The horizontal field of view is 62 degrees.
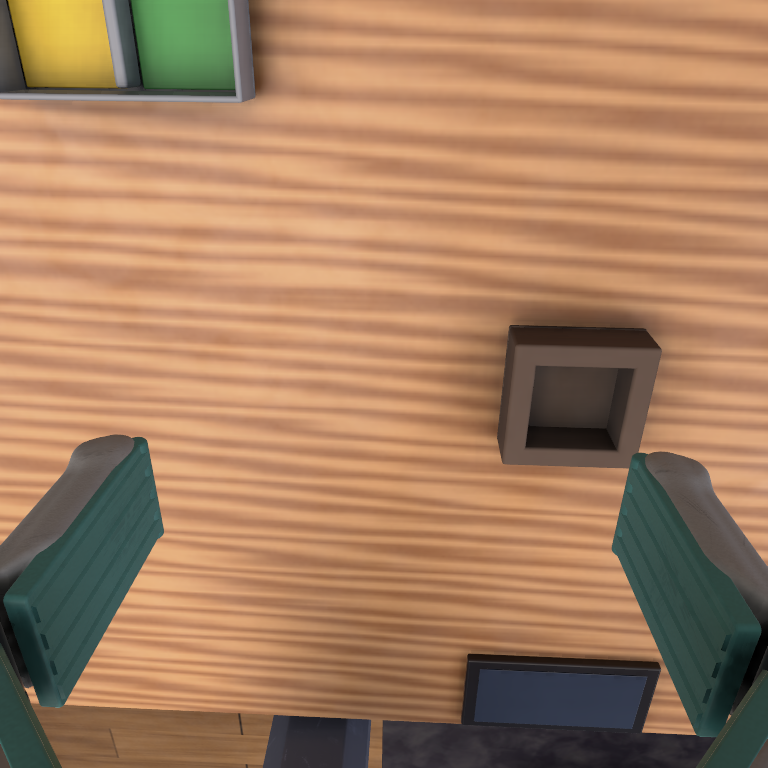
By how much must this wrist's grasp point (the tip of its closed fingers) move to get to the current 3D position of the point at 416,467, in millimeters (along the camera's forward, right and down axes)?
(295, 21, 33)

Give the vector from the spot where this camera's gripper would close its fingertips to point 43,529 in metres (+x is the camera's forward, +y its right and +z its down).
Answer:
(-0.031, -0.055, 0.001)

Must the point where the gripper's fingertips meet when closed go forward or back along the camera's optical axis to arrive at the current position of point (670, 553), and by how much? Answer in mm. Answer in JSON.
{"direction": "back", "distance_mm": 27}

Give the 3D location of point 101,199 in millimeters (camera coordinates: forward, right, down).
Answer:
(356, -156, -102)

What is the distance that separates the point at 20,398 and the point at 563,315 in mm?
347

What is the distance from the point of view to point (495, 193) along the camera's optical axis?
1.131ft

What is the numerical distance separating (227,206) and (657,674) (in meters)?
0.464

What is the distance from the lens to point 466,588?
478 millimetres

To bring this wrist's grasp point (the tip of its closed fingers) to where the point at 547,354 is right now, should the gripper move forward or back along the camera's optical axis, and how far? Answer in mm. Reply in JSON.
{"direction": "forward", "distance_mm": 220}

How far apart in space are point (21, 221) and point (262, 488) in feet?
0.718

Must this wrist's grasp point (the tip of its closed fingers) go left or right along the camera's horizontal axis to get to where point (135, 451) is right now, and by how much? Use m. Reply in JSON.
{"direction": "left", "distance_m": 0.049}

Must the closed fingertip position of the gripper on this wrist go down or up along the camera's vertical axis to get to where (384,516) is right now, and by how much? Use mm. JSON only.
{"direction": "down", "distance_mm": 70}

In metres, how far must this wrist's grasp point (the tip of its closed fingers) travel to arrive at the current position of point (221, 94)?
0.250

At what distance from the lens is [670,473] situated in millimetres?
118

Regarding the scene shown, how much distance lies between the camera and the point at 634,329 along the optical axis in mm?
375

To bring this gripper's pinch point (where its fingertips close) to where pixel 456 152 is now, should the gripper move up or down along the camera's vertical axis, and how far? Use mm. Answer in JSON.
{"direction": "up", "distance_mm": 143}

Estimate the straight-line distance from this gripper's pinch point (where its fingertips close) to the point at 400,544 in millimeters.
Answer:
340

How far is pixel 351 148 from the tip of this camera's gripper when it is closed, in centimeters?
25.1

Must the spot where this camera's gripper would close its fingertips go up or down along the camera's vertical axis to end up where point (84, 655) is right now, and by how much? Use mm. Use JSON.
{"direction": "down", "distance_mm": 23}

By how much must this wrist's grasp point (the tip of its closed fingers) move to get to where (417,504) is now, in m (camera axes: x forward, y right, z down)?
(0.309, 0.023, 0.061)
